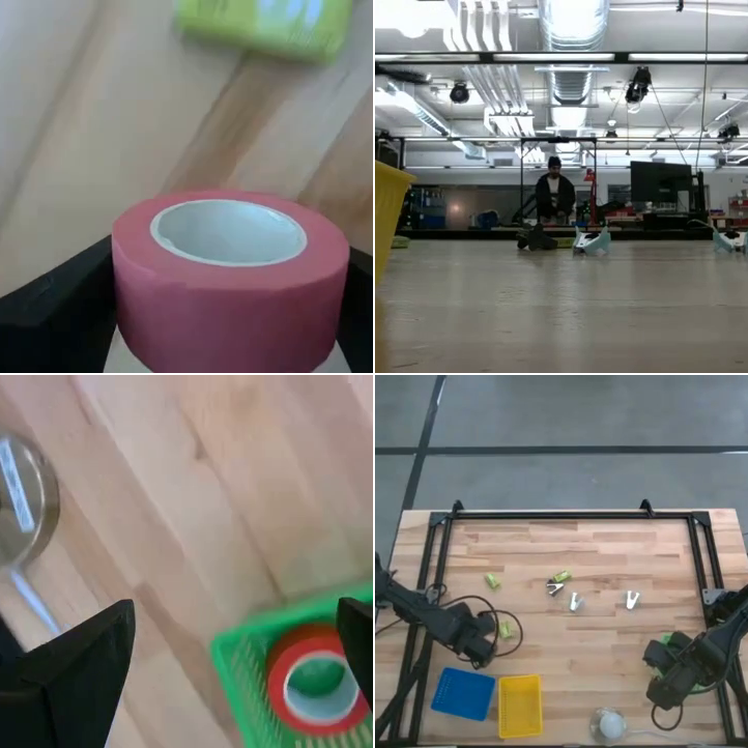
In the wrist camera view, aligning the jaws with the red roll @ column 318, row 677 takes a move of 5.5 centimeters to the right and 8.7 centimeters down.
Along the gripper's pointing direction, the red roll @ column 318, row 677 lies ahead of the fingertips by 7.6 centimeters.
